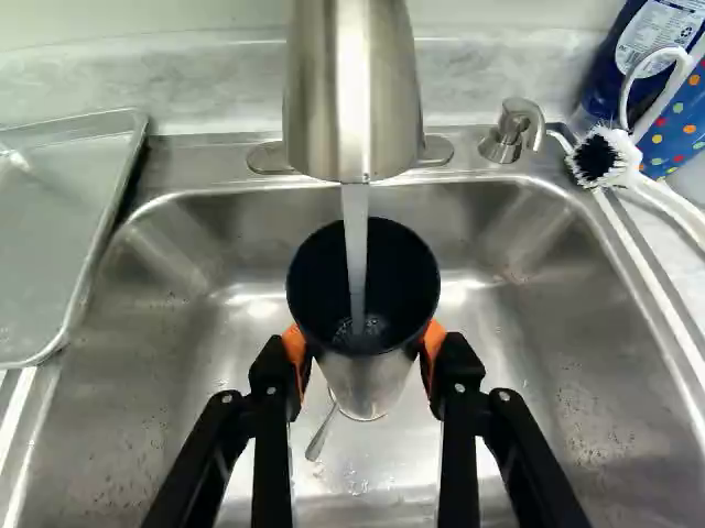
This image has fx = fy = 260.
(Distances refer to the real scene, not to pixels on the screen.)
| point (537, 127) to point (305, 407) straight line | 45.4 centimeters |
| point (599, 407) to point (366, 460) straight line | 29.6 centimeters |
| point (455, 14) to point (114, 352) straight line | 52.1 centimeters |
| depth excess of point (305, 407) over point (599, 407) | 10.4 centimeters |
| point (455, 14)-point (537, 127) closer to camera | Point (537, 127) |
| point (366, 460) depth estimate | 36.4 centimeters |
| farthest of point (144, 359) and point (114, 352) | Point (144, 359) |
